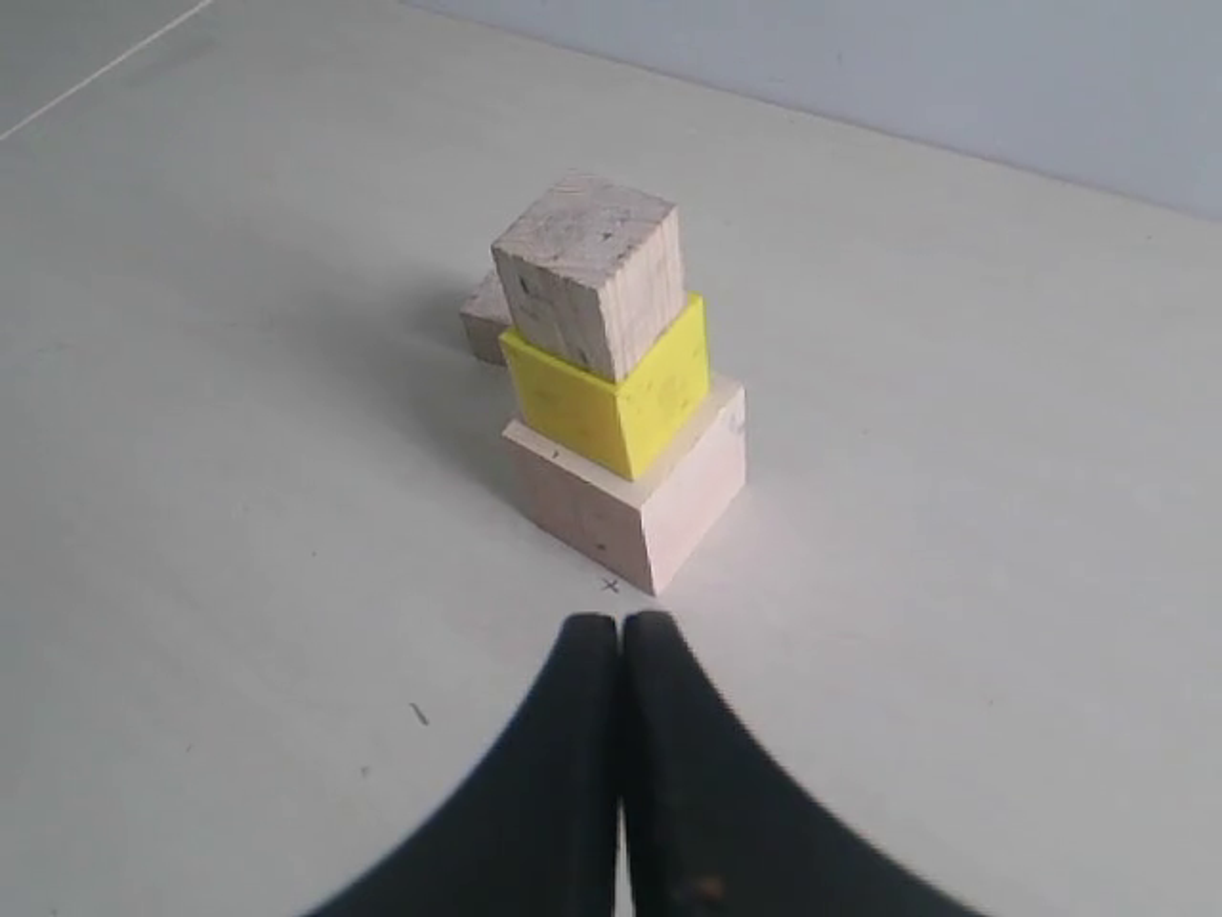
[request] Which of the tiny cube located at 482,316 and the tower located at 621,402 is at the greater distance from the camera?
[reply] Farther: the tiny cube
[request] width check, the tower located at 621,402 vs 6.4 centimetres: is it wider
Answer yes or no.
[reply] yes
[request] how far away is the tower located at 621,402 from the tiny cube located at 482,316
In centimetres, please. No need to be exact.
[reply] Around 20 centimetres, point to point.
